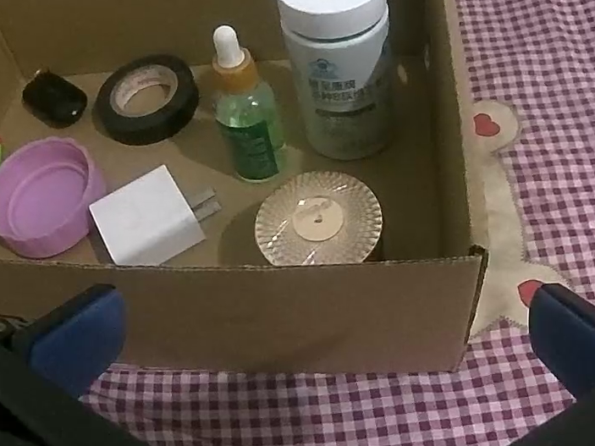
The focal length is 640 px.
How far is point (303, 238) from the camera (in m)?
0.268
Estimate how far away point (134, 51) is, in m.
0.400
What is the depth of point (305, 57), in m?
0.291
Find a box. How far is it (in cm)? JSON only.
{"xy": [78, 2], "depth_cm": 37.2}
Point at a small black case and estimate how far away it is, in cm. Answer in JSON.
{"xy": [49, 94], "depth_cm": 39.2}
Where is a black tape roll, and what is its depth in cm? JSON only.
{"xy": [157, 71], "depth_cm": 39.2}
